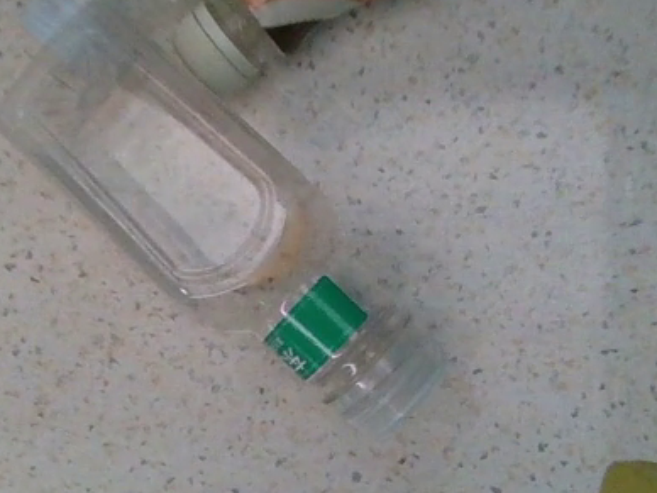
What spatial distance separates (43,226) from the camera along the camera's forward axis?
0.257 meters

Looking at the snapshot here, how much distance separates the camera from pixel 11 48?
0.260 metres

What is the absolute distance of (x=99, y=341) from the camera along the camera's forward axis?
10.02 inches

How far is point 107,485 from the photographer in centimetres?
25.3

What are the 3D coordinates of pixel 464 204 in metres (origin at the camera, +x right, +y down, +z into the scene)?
(0.049, -0.015, 0.249)

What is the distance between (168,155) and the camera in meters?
0.201

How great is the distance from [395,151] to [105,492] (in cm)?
17.3

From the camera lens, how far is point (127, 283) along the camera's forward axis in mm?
255

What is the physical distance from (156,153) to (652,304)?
0.587ft

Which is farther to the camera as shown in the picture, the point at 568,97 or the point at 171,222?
the point at 568,97

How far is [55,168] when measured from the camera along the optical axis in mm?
205

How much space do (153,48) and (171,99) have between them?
0.065 feet

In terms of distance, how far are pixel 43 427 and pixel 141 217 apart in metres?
0.113

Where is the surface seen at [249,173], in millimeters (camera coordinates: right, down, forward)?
(-24, -22, 199)

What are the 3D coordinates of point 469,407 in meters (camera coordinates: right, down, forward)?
(0.051, 0.058, 0.247)

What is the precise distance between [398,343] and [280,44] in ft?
0.360

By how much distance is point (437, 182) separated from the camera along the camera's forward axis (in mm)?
250

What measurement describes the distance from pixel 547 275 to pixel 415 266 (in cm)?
4.7

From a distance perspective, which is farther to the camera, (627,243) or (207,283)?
(627,243)

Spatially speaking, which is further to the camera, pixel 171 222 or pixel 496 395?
pixel 496 395

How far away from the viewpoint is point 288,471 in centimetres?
24.9
